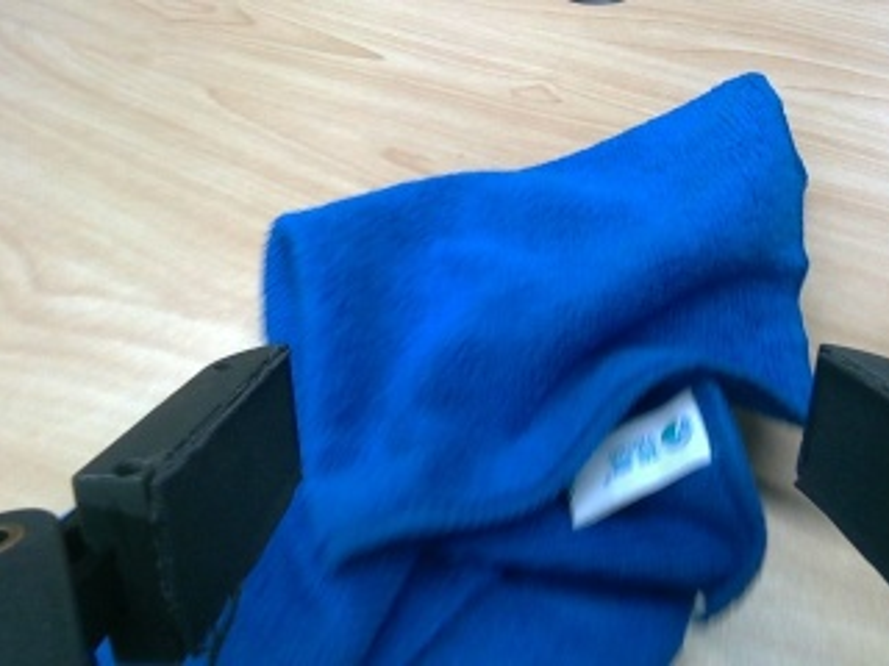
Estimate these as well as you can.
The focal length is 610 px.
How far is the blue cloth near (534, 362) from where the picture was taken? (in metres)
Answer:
The depth is 0.139 metres.
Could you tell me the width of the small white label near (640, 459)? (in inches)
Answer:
Around 0.6 inches across.
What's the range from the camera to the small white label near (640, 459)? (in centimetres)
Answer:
It's 13.2 centimetres away.
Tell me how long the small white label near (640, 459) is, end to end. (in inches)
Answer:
It measures roughly 1.3 inches.
